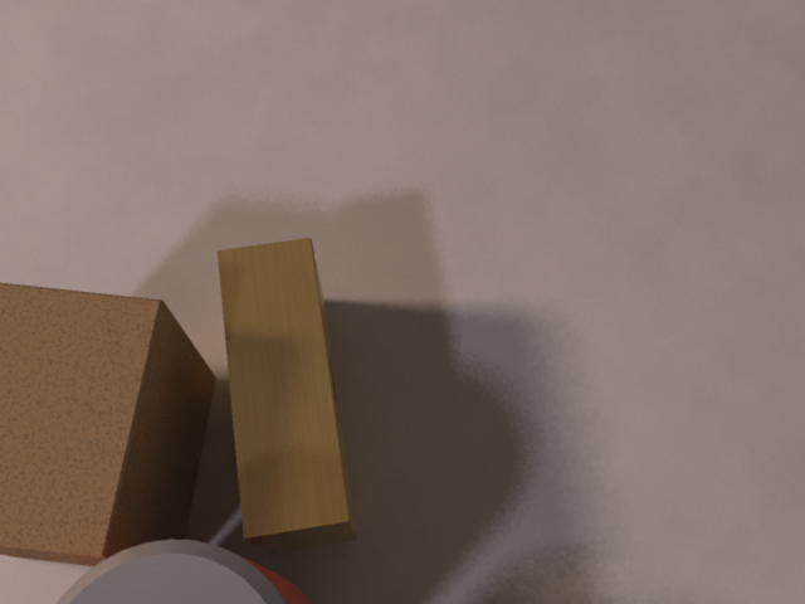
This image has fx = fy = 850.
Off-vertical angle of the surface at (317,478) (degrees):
90°
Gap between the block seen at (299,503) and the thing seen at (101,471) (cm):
1.5 centimetres
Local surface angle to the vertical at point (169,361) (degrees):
0°
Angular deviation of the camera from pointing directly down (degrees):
21°
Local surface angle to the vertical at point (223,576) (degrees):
90°
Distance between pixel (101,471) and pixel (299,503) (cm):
6.4 centimetres
